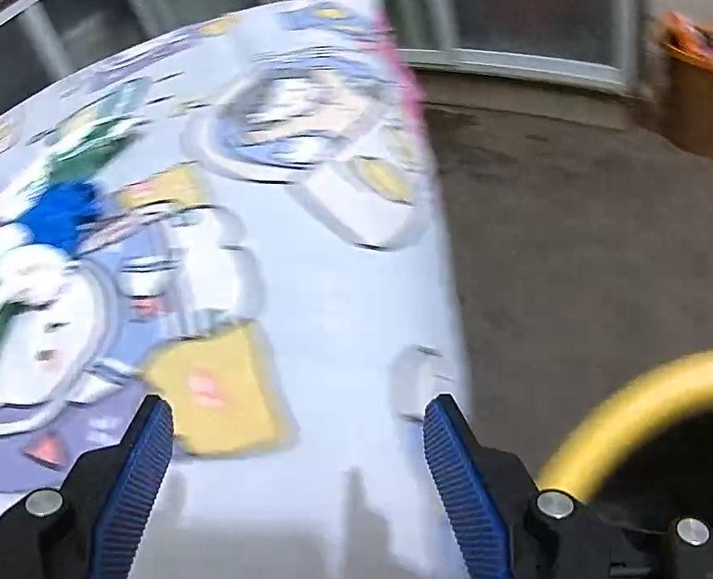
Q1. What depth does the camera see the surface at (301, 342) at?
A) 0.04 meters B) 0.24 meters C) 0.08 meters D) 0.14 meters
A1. B) 0.24 meters

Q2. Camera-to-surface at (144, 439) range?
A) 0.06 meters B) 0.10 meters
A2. B) 0.10 meters

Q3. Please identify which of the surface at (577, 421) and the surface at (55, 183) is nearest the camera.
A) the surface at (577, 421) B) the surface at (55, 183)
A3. B) the surface at (55, 183)

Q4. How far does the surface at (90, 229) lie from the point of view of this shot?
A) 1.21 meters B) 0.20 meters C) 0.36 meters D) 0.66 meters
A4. C) 0.36 meters

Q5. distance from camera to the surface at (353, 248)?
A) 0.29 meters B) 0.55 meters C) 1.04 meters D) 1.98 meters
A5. A) 0.29 meters

